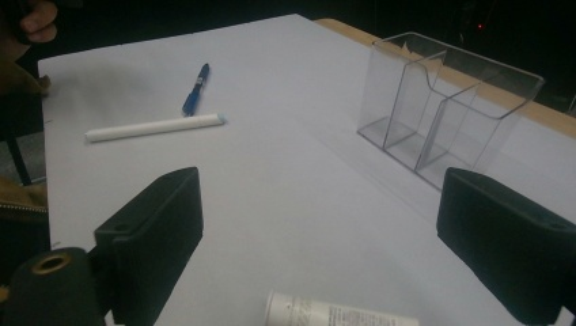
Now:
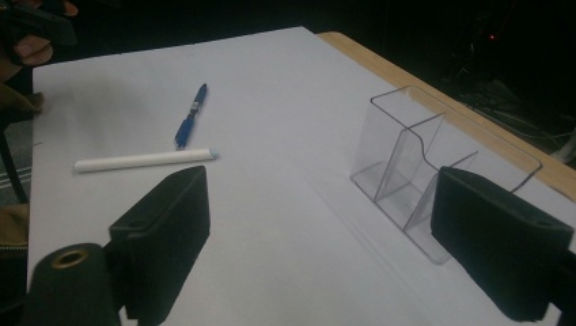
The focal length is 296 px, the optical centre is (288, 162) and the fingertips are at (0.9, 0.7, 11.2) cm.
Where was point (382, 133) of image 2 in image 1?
[384, 81]
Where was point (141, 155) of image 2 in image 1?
[151, 122]
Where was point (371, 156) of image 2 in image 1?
[375, 114]
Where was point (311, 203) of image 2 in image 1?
[321, 154]
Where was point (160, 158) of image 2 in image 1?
[170, 124]
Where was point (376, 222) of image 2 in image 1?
[387, 168]
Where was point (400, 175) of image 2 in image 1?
[405, 127]
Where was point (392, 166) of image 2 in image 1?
[396, 116]
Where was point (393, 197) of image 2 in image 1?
[401, 145]
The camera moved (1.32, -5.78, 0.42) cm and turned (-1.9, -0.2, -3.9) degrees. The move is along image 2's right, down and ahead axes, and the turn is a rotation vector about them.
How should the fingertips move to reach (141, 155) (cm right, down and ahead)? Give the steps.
In image 1: (151, 122)
Lens distortion: small
Corrected for the turn = (151, 122) rotated by (1.9, 0.2, 3.9) degrees = (155, 103)
Parallax in y = 103 - 155 = -52 px
Pixels from centre = 103 - 162 = -59 px
Depth = (focal length × move down - pixels from centre × move ahead) / parallax = (296 × (-5.78) - (-59) × 0.42) / (-52) = (-1710.88 - (-24.78)) / (-52) = -1686.1 / (-52) = 32.4 cm
Right of the camera = (x - centre x) × depth / focal length = (141 - 288) × 32.4 / 296 = -16.1 cm
Down from the camera = (y - centre y) × depth / focal length = (155 - 162) × 32.4 / 296 = -0.8 cm
From the fingertips = (right, down, depth) - fingertips = (-16.1, -0.8, 32.4) - (0.9, 0.7, 11.2) = (-17.0, -1.5, 21.2) cm
Between the fingers? no
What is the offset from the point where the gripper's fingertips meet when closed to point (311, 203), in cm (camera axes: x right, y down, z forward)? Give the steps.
In image 1: (321, 154)
Lens distortion: small
Corrected for the turn = (321, 154) rotated by (1.9, 0.2, 3.9) degrees = (323, 146)
Parallax in y = 146 - 203 = -57 px
Pixels from centre = 146 - 162 = -16 px
Depth = (focal length × move down - pixels from centre × move ahead) / parallax = (296 × (-5.78) - (-16) × 0.42) / (-57) = (-1710.88 - (-6.72)) / (-57) = -1704.16 / (-57) = 29.9 cm
Right of the camera = (x - centre x) × depth / focal length = (311 - 288) × 29.9 / 296 = 2.3 cm
Down from the camera = (y - centre y) × depth / focal length = (203 - 162) × 29.9 / 296 = 4.1 cm
From the fingertips = (right, down, depth) - fingertips = (2.3, 4.1, 29.9) - (0.9, 0.7, 11.2) = (1.4, 3.4, 18.7) cm
Between the fingers? no
